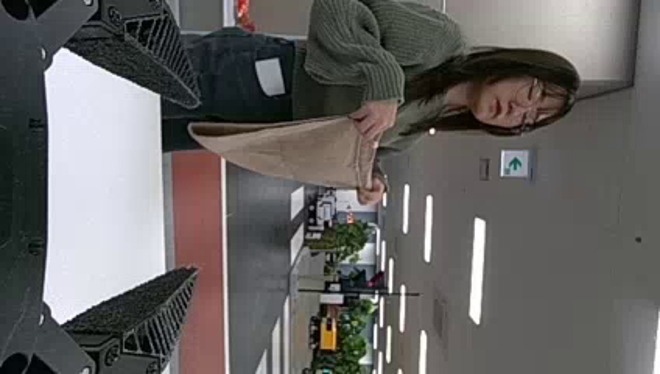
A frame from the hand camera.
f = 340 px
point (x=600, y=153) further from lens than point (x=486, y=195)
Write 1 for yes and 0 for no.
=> 0
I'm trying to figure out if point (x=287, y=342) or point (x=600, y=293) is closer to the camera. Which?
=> point (x=600, y=293)
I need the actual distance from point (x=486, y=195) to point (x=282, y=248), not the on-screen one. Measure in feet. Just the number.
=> 11.3
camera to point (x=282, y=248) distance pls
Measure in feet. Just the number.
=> 19.2
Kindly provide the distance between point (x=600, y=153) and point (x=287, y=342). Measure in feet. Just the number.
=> 18.4
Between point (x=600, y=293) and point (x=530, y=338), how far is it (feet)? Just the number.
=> 3.3
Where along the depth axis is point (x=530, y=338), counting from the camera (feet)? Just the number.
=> 9.5
